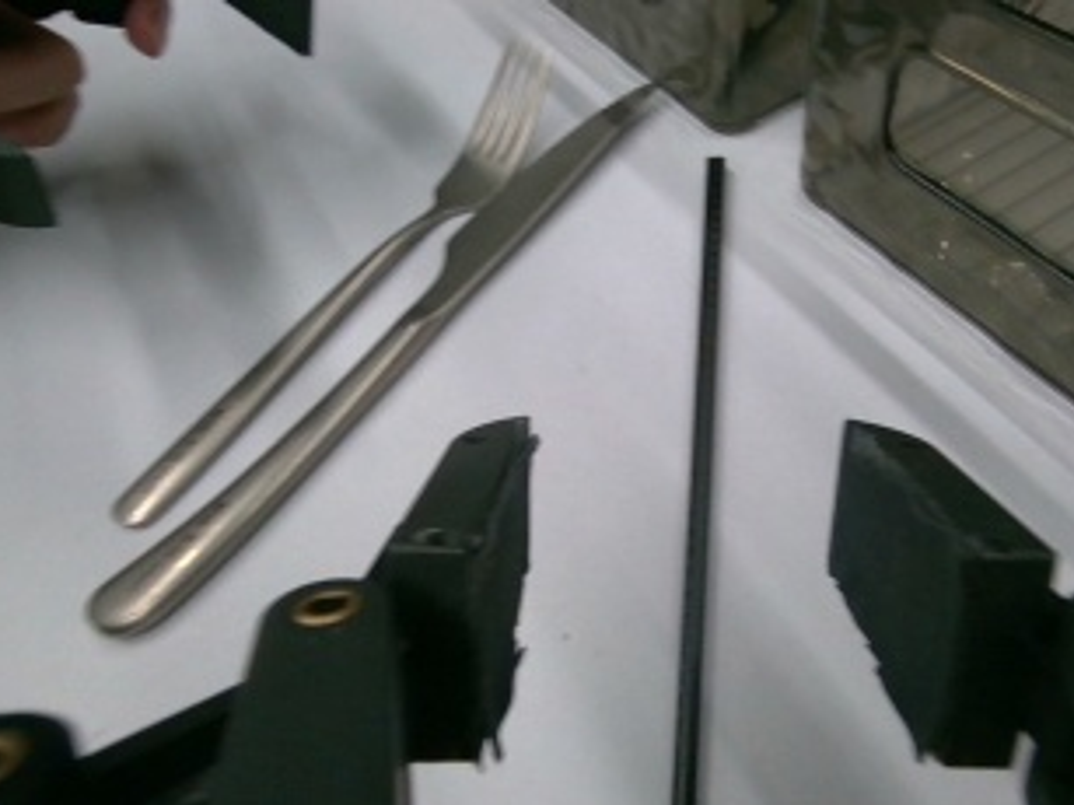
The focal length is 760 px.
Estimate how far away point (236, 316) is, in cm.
23.9
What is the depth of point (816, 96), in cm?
20.2
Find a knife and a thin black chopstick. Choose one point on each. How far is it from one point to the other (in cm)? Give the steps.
Knife: at (169, 572), depth ≈ 18.7 cm
Thin black chopstick: at (697, 530), depth ≈ 17.5 cm
Offset across the image ≈ 13.0 cm
Depth offset = 18.7 - 17.5 = 1.2 cm
Total distance = √(offset across the image² + depth offset²) = √(13.0² + 1.2²) = 13.1 cm
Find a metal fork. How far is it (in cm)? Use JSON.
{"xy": [491, 152], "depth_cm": 26.2}
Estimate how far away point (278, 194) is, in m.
0.272
